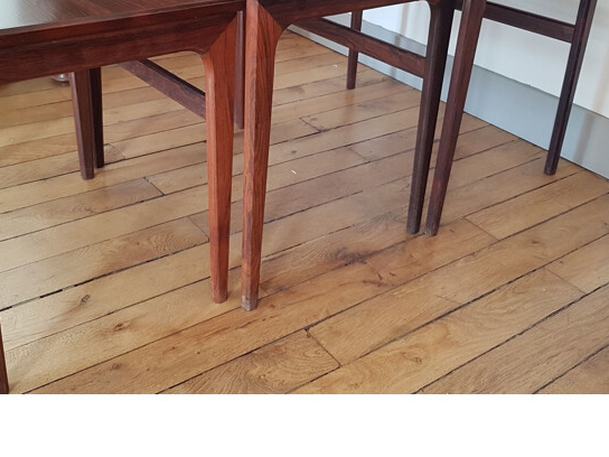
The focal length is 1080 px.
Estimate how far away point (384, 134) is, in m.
2.350
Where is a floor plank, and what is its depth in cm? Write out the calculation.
Position in the image: (264, 370)
Edge pixels: (164, 392), (327, 354)
Span in the image = √((327 − 164)² + (392 − 354)²) = 167 px
Real span ≈ 25.2 cm
Distance from the camera = focal length × real span ÷ span in the image = 1080 × 25.2 ÷ 167 = 163.0 cm
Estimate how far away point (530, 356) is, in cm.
168.9
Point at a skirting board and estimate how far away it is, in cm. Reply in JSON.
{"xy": [523, 110], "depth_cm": 236.7}
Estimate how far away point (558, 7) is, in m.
2.254
